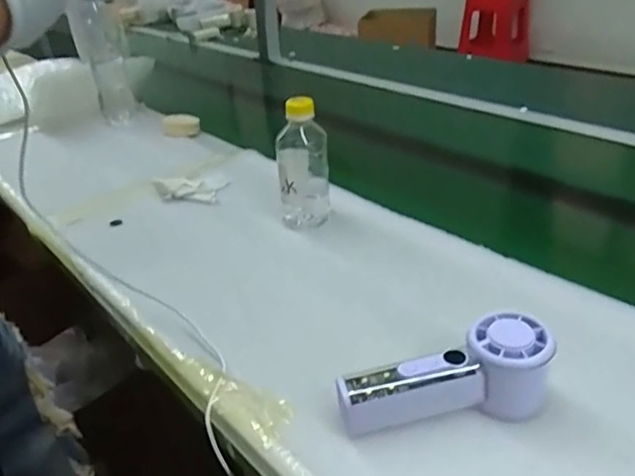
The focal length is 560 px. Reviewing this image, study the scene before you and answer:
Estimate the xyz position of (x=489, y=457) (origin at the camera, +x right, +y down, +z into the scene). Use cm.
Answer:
(12.0, 15.4, 38.9)

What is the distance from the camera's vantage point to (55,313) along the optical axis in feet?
3.939

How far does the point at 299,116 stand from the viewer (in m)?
0.596

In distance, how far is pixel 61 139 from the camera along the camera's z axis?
1.049 metres

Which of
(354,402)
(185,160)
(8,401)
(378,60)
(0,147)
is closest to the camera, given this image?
(354,402)

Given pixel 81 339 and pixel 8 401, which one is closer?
pixel 8 401

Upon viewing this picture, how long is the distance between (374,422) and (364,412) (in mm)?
12

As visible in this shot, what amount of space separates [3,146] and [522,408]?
39.02 inches

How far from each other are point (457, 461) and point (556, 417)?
84 millimetres

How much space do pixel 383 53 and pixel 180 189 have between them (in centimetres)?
97.9

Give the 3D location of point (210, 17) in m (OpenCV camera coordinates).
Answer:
(-0.348, -0.717, 1.803)

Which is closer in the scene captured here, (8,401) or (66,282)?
(8,401)

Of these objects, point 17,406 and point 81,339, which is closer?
point 17,406

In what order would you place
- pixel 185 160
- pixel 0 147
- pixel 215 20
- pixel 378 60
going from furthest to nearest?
pixel 215 20, pixel 378 60, pixel 185 160, pixel 0 147

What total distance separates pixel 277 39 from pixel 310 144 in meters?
0.879

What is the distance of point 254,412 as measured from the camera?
0.417m

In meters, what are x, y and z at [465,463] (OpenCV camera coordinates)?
(0.103, 0.157, 0.386)

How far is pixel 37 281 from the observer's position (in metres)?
1.159

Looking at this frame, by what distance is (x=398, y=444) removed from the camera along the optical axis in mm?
385

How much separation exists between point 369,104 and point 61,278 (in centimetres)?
73.2

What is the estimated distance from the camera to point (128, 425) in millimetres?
893

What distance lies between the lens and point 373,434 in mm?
382

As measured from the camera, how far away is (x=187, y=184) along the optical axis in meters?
0.737
